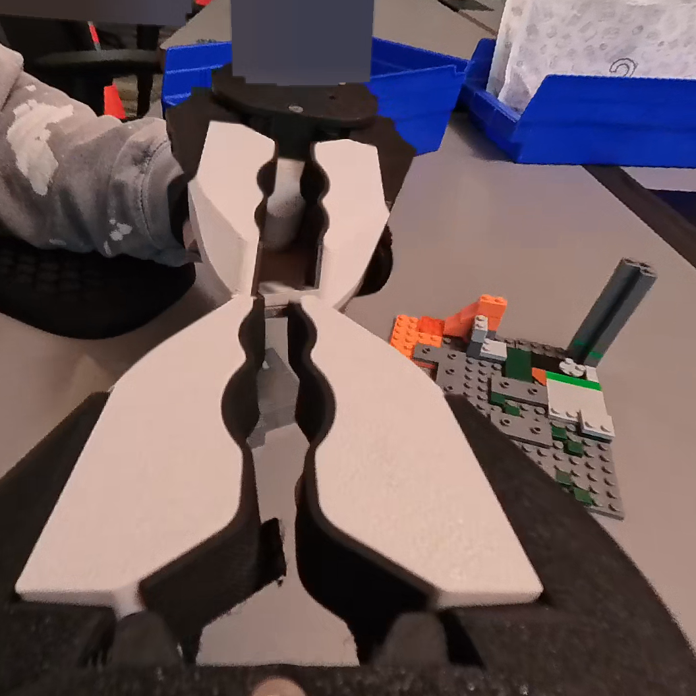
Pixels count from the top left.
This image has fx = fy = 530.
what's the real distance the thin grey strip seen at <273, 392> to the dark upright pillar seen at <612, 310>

21.5 cm.

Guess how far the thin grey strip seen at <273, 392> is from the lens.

27.9 cm.

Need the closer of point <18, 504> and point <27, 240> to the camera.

Point <18, 504>.

